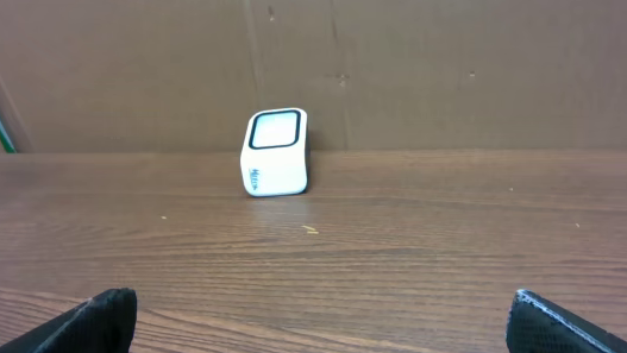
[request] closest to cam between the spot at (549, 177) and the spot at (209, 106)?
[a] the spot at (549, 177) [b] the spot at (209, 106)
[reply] a
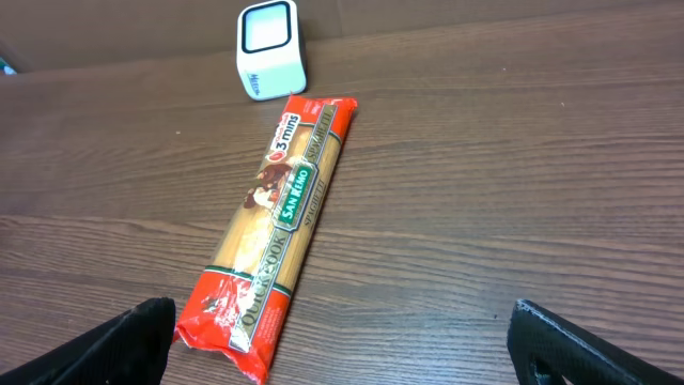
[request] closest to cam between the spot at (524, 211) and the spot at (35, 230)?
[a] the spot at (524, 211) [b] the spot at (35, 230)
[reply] a
